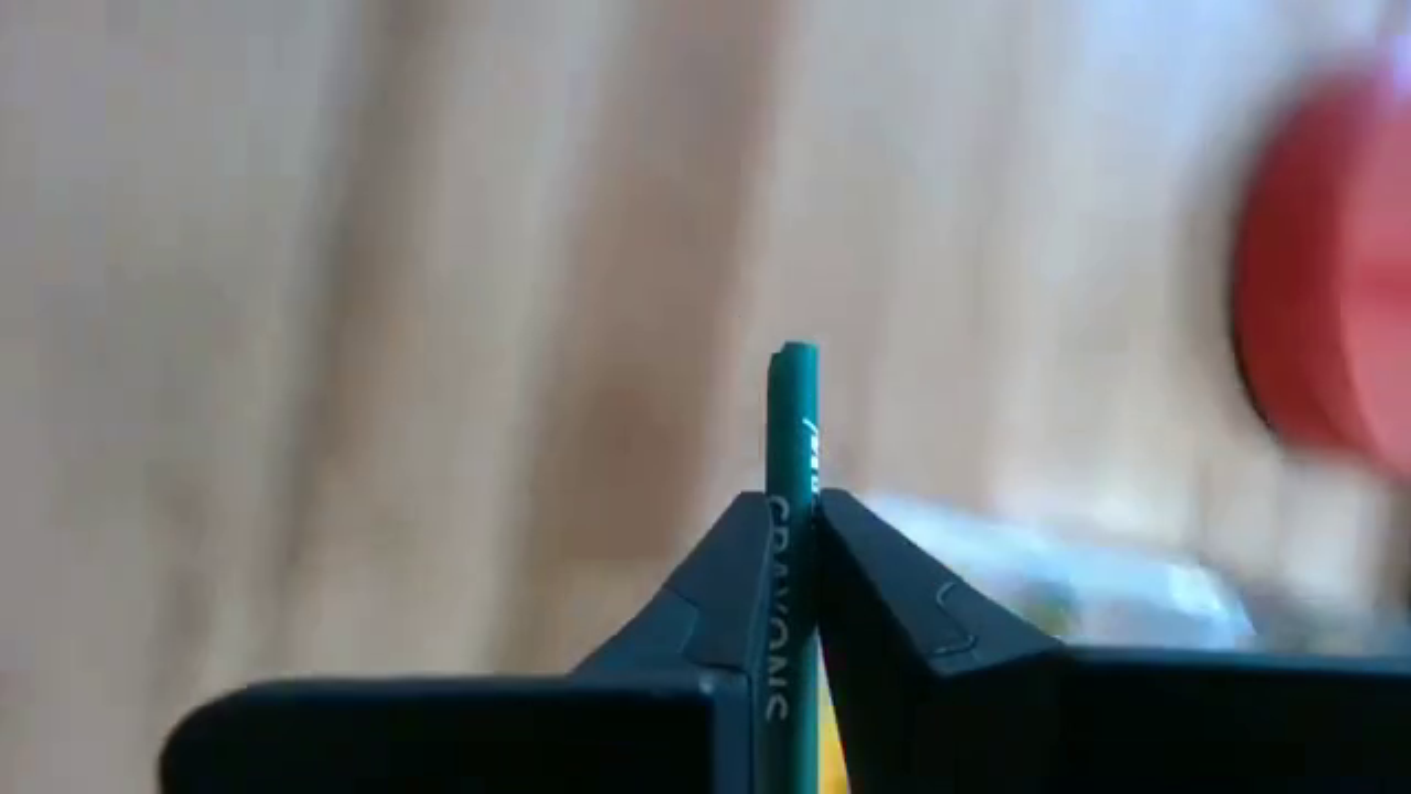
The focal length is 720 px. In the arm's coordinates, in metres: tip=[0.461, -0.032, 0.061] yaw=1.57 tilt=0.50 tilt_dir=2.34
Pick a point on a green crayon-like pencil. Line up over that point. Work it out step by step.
Green crayon-like pencil: pixel (796, 409)
Going straight down, the gripper lands at: (673, 482)
Gap right in the picture ~ -0.001 m
Gap up in the picture ~ 0.017 m
Picture right, in the arm's axes = (cos(yaw), sin(yaw)) = (cos(1.57), sin(1.57)) = (0.001, 1.000)
Picture up, in the arm's axes = (-sin(yaw), cos(yaw)) = (-1.000, 0.001)
Move = gap right * picture right + gap up * picture up = -0.001 * (0.001, 1.000) + 0.017 * (-1.000, 0.001) = (-0.017, -0.001) m
New position = tip + move = (0.461, -0.032) + (-0.017, -0.001) = (0.444, -0.033) m
Length of the move = sqrt((-0.017)**2 + (-0.001)**2) = 0.017 m
Lined up already (within 0.02 m)? 0.017 < 0.02, so yes
